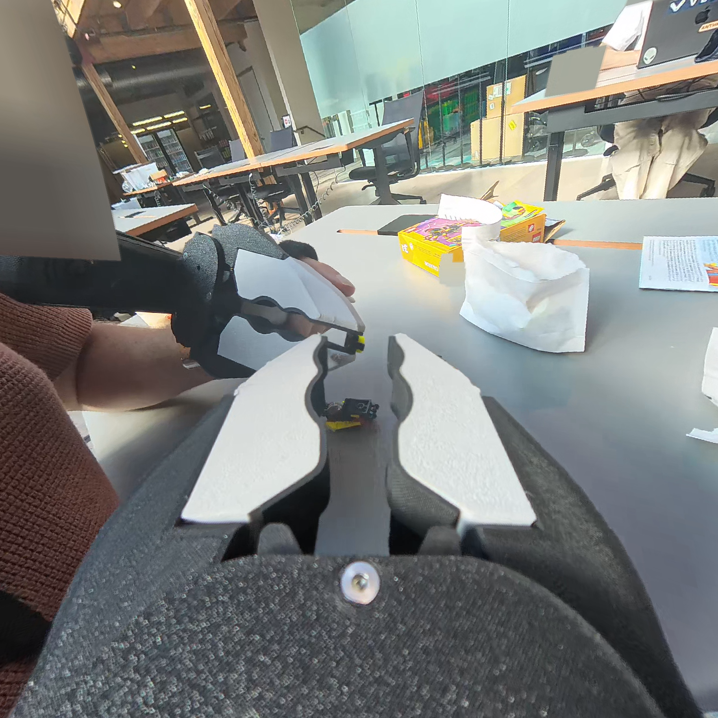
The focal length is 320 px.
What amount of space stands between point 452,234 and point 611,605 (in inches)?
18.10

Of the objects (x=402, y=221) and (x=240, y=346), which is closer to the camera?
(x=240, y=346)

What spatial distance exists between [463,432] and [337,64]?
18.576 ft

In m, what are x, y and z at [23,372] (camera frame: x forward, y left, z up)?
(0.201, 0.213, -0.009)

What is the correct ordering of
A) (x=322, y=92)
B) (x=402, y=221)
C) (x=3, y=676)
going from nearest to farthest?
(x=3, y=676) < (x=402, y=221) < (x=322, y=92)

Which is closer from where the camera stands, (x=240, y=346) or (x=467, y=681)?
(x=467, y=681)

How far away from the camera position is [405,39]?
11.609 ft

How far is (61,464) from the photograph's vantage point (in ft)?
0.674

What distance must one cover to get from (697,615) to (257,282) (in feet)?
0.886

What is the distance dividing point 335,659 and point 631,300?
0.407 metres

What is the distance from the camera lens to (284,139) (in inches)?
146.16

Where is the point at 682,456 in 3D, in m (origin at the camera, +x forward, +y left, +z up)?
(0.200, -0.204, -0.062)

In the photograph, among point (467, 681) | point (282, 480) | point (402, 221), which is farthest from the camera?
point (402, 221)

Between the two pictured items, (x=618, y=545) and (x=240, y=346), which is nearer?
(x=618, y=545)

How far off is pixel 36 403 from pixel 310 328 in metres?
0.179

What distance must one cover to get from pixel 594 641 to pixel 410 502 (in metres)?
0.035

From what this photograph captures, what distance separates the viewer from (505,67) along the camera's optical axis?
10.367 feet

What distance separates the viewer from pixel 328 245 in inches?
27.46

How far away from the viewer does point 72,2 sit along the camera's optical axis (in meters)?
4.622

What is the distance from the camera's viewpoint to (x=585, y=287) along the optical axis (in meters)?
0.250

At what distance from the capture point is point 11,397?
7.30 inches

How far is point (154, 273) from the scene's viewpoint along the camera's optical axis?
20.3cm

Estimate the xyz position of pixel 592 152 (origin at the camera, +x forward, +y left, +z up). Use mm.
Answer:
(3173, -2308, 2045)
